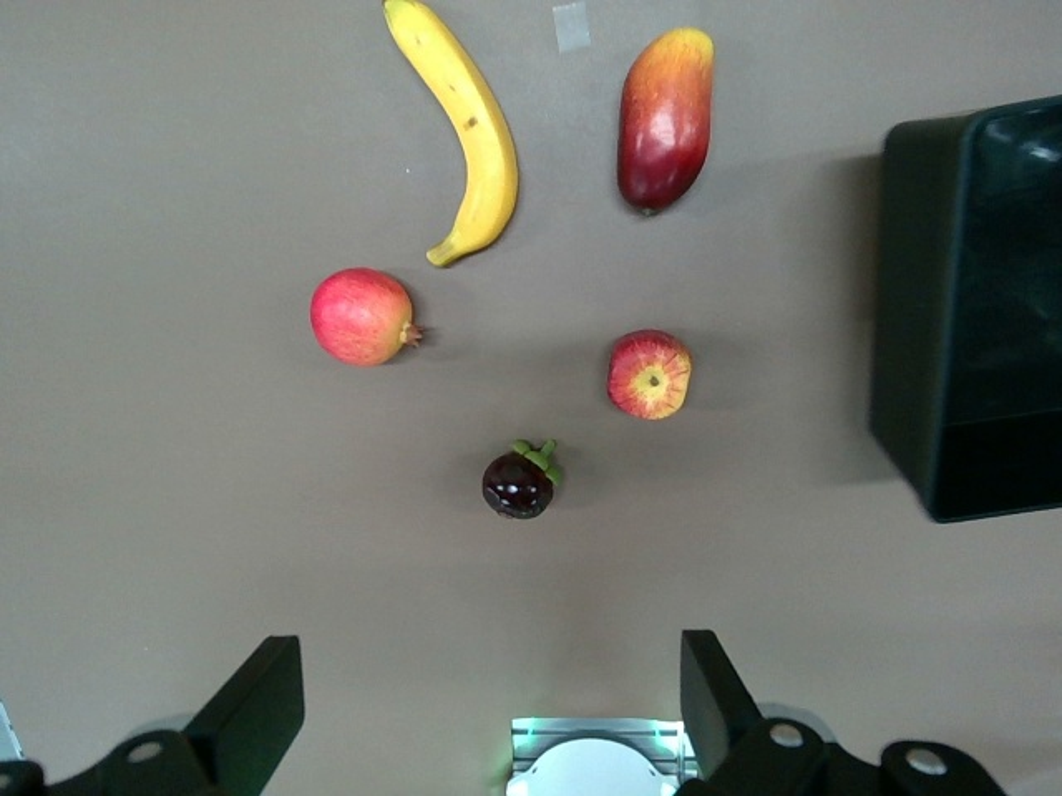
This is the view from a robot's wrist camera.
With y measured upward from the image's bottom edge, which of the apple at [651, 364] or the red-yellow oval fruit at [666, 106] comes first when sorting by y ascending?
The apple
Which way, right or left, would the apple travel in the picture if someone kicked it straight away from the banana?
Right
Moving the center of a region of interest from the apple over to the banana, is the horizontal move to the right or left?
Left
